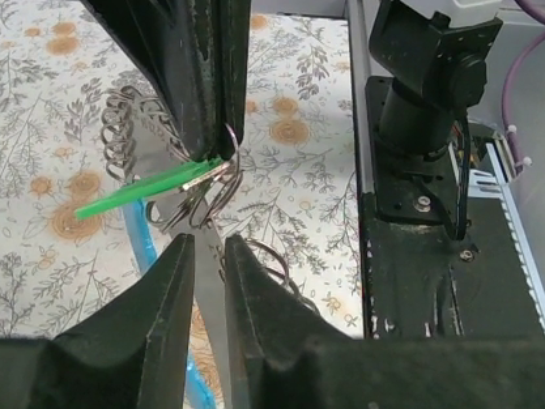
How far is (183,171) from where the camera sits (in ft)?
0.45

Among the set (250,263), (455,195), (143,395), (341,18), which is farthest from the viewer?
(341,18)

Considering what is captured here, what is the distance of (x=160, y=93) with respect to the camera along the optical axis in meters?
0.14

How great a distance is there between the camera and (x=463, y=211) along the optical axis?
0.41m

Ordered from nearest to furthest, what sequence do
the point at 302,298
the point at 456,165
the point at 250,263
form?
the point at 250,263 < the point at 302,298 < the point at 456,165

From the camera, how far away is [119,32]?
0.14 metres

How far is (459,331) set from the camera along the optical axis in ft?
1.24

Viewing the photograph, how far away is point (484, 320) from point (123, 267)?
0.880 feet

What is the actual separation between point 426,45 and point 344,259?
173 mm

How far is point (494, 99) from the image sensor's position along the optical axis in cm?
56.7

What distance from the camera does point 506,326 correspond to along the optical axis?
1.254ft

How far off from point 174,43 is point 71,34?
55.2cm

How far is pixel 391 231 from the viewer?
43.2cm

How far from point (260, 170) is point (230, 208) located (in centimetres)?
5.4

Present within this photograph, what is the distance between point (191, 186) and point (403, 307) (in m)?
0.29

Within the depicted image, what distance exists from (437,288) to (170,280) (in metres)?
0.33

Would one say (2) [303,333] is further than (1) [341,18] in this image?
No

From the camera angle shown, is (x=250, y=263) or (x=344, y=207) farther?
(x=344, y=207)

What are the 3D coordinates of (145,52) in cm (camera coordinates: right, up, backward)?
(-3.6, 4.4, -14.2)

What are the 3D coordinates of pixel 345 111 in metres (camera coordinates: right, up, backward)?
(0.075, 0.097, -0.537)

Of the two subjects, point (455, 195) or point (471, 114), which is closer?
point (455, 195)

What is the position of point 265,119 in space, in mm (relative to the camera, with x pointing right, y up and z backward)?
(-7, 87, -519)

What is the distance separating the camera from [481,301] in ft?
1.29
